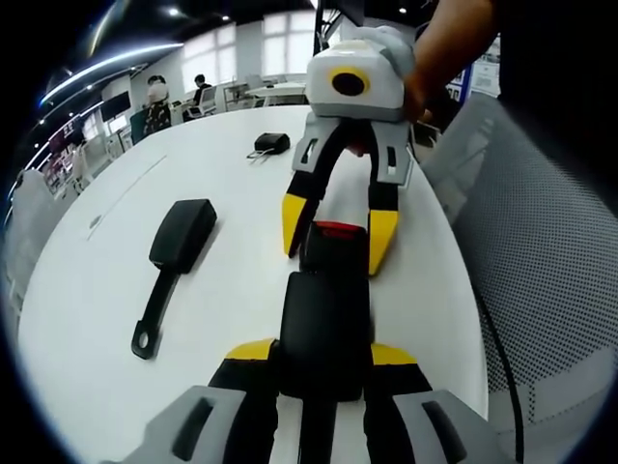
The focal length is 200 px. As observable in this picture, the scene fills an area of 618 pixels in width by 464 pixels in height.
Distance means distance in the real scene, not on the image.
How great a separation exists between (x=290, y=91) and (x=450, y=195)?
78.96 inches

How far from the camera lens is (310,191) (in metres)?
0.159

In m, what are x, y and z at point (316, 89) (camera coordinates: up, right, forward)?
(0.120, -0.002, 0.122)

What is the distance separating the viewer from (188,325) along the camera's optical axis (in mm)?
125

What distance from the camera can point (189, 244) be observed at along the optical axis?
152 mm

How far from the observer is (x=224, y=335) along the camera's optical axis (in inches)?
4.83

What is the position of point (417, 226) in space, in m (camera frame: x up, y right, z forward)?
(0.021, 0.105, 0.198)

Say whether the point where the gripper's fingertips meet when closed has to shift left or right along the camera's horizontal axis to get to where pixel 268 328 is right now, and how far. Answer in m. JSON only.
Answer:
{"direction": "left", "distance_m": 0.037}

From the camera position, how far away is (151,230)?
0.191 meters

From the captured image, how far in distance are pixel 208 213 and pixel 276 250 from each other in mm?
80

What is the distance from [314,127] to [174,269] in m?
0.176

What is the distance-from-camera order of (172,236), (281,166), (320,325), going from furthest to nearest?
(281,166) → (172,236) → (320,325)

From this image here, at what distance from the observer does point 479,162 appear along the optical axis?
0.180m

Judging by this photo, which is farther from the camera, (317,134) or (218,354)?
(317,134)

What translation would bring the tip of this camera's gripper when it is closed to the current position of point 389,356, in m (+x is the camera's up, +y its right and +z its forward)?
(0.005, 0.031, -0.030)

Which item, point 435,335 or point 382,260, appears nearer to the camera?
point 435,335

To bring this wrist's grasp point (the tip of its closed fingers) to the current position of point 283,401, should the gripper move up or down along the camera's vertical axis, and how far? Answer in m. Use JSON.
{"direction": "down", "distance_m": 0.035}

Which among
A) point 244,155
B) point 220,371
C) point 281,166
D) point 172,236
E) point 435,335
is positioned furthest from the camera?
point 244,155

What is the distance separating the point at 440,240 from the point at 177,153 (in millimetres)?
541

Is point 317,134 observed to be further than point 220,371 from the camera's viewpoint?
Yes

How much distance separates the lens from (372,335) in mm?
126

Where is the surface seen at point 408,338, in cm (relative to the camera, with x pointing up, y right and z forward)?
(-6.5, 6.4, 12.4)

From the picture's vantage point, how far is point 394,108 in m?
0.121

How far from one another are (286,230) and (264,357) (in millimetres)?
102

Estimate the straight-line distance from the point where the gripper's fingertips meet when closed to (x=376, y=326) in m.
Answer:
0.040

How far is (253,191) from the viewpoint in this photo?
23.3cm

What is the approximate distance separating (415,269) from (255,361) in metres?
0.144
